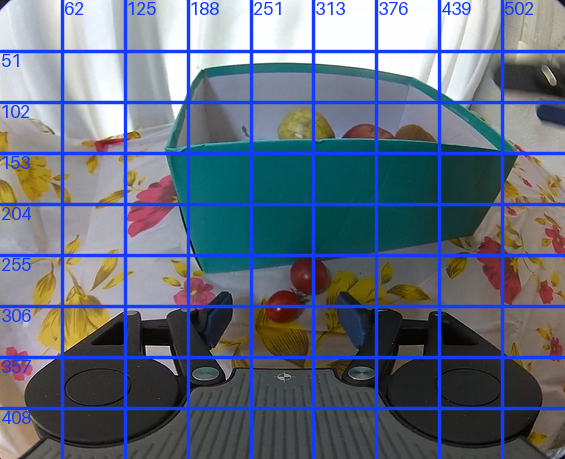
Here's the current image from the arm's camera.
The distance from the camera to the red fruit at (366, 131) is 261 millimeters.
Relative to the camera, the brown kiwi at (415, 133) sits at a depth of 226 millimeters.
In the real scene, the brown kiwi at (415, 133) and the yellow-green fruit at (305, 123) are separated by 119 millimeters, point to point.
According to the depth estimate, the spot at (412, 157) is 146 millimeters from the camera.
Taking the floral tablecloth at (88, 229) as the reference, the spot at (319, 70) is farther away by 56 millimeters.
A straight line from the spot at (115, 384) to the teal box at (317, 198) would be 141 millimeters long.
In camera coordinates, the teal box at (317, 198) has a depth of 159 millimeters.
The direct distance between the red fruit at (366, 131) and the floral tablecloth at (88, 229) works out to 320 millimeters.
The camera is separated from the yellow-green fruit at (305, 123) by 274 millimeters.
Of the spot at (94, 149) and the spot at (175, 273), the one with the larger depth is the spot at (94, 149).
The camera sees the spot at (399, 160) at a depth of 147 millimeters.
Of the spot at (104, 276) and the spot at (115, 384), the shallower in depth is the spot at (115, 384).
